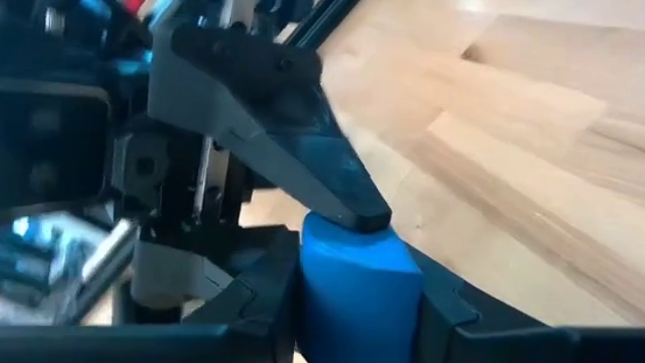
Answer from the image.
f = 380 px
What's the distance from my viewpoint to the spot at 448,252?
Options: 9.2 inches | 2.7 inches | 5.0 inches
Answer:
9.2 inches
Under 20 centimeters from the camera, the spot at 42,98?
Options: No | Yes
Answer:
Yes
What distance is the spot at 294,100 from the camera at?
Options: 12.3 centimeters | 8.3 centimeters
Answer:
12.3 centimeters
